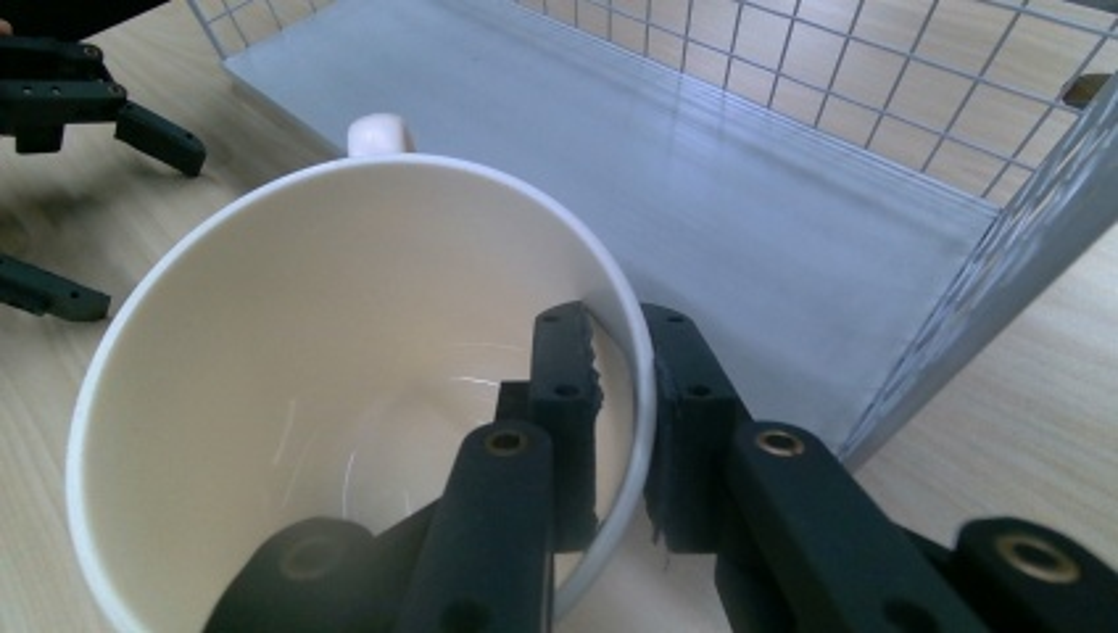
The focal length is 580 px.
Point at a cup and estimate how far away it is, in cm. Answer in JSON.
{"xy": [315, 341], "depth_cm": 16.4}
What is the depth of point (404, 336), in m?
0.178
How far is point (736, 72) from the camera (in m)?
0.315
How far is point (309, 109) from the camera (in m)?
0.312
